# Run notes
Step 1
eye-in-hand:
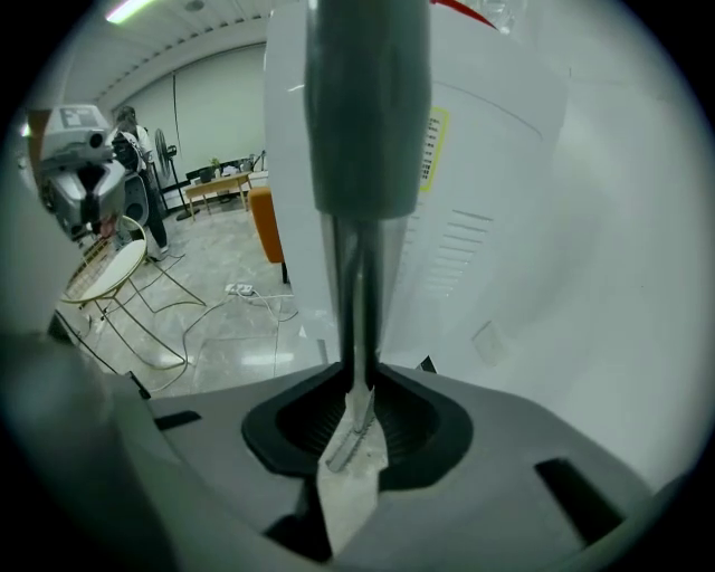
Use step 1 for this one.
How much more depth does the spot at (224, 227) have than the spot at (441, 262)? 53.5 in.
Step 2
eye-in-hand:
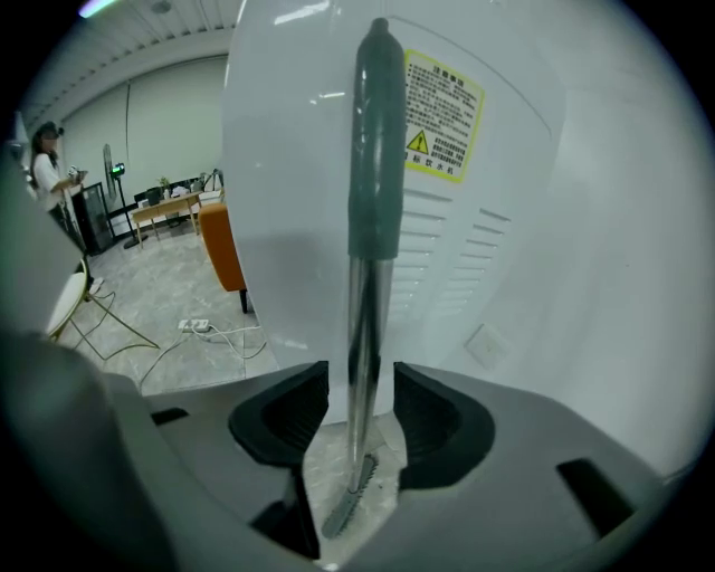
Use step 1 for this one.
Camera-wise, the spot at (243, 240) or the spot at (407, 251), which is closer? The spot at (407, 251).
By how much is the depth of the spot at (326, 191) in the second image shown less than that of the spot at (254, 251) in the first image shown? 44.4 in.
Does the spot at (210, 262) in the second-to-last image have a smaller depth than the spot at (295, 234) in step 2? No.
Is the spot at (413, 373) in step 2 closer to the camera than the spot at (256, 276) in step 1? Yes.
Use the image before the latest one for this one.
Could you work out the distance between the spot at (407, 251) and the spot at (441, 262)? 1.8 in.
